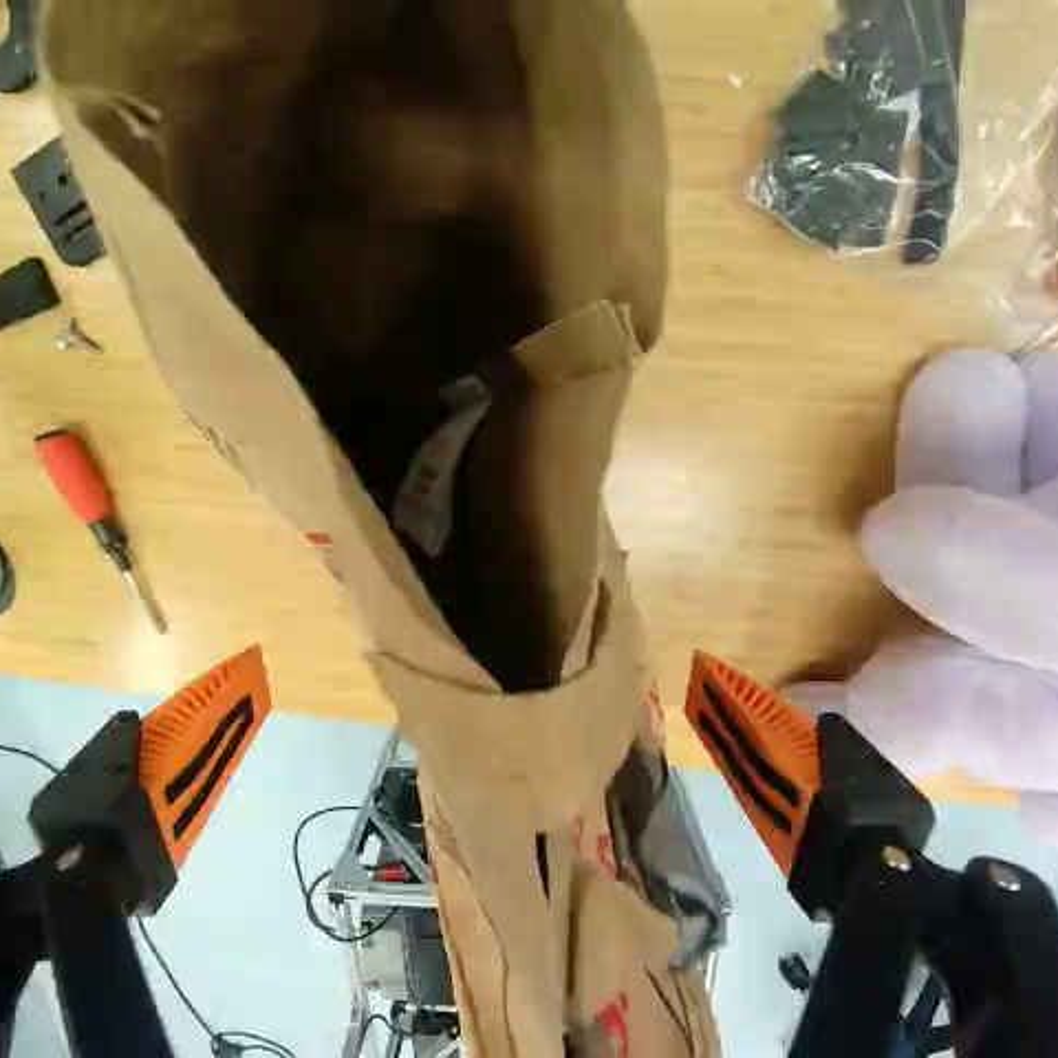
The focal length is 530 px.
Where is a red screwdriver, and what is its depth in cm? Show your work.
Position in the image: (62, 450)
Edges: (52, 433), (164, 630)
Size in pixels = sqrt((164 - 52)^2 + (630 - 433)^2) = 227 px
Real size: about 16.9 cm
Depth = focal length * real size / size in pixels = 530 * 16.9 / 227 = 39.5 cm
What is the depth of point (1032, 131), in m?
0.27
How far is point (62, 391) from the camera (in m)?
0.38
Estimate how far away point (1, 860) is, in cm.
163.8
